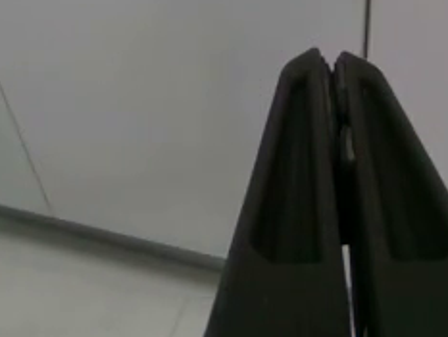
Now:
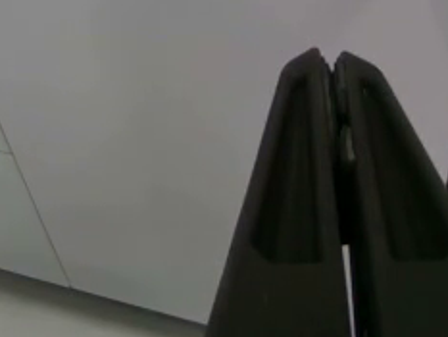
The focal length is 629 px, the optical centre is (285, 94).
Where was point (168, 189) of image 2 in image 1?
[131, 110]
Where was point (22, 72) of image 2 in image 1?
[5, 5]
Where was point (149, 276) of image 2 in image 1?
[119, 198]
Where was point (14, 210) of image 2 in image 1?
[1, 141]
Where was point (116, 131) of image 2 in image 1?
[85, 57]
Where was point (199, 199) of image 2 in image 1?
[157, 118]
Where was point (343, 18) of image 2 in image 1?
out of view
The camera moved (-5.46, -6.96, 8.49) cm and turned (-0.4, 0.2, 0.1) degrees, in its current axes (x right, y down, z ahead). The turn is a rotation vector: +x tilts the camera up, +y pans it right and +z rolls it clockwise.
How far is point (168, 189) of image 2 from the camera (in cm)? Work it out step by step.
Same point in image 1: (131, 110)
Lens distortion: small
Corrected for the turn = (131, 110) rotated by (0.4, -0.2, -0.1) degrees = (129, 106)
Shift in y = 106 - 189 = -83 px
Pixels from centre = 106 - 94 = 12 px
Depth = (focal length * move down - pixels from centre * move ahead) / shift = (629 * (-6.96) - 12 * 8.49) / (-83) = (-4377.84 - 101.88) / (-83) = -4479.72 / (-83) = 54.0 cm
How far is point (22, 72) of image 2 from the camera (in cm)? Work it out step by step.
Same point in image 1: (5, 5)
Lens distortion: small
Corrected for the turn = (5, 5) rotated by (0.4, -0.2, -0.1) degrees = (2, 1)
Shift in y = 1 - 72 = -71 px
Pixels from centre = 1 - 94 = -93 px
Depth = (focal length * move down - pixels from centre * move ahead) / shift = (629 * (-6.96) - (-93) * 8.49) / (-71) = (-4377.84 - (-789.57)) / (-71) = -3588.27 / (-71) = 50.5 cm
